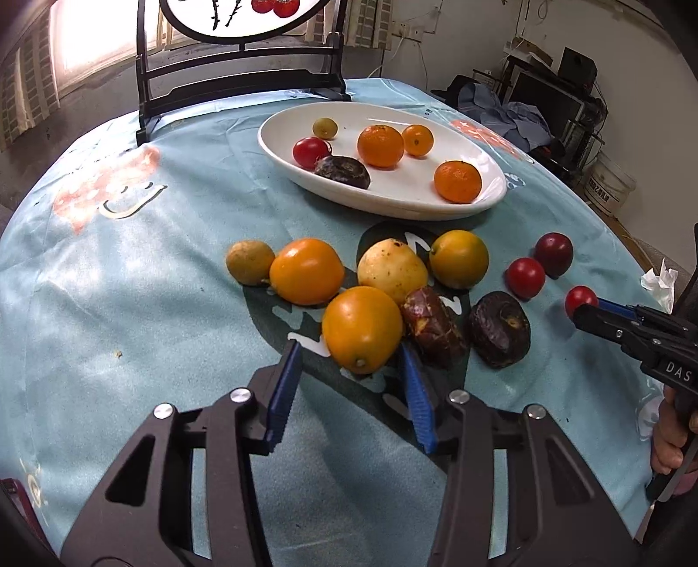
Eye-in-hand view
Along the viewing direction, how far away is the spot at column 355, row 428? around 10.8 cm
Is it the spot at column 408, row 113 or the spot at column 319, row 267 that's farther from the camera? the spot at column 408, row 113
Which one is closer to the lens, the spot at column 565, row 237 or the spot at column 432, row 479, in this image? the spot at column 432, row 479
